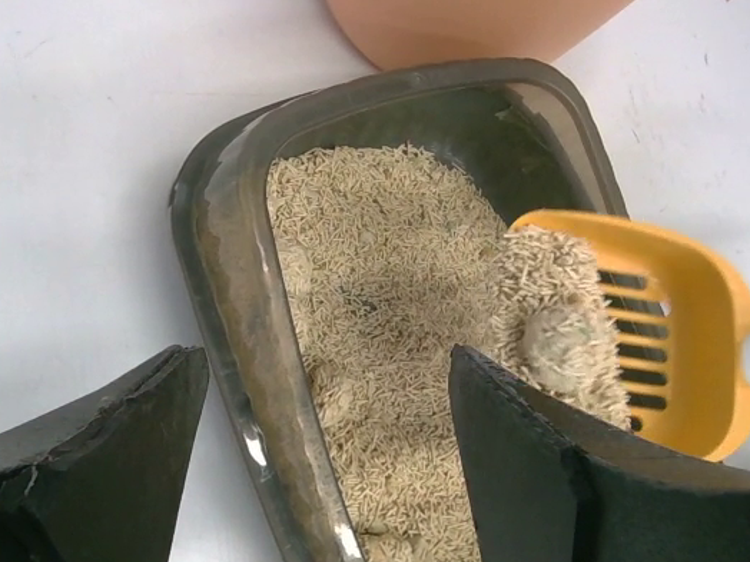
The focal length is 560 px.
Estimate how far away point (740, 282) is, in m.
0.240
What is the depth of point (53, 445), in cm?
8.0
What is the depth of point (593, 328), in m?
0.218
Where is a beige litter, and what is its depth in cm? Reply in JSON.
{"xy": [402, 268], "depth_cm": 36.4}
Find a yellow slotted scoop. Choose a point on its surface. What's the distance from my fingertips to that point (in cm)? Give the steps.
Where the fingertips would meet: pixel (322, 357), depth ≈ 14.9 cm
Yellow slotted scoop: pixel (683, 308), depth ≈ 25.1 cm
Forward = object depth − fingertip depth = 25.1 − 14.9 = 10.2 cm
Right of the fingertips ≈ 16.3 cm
Down from the fingertips ≈ -0.9 cm
Total distance = √(forward² + right² + down²) = √(10.2² + 16.3² + (-0.9)²) = 19.2 cm
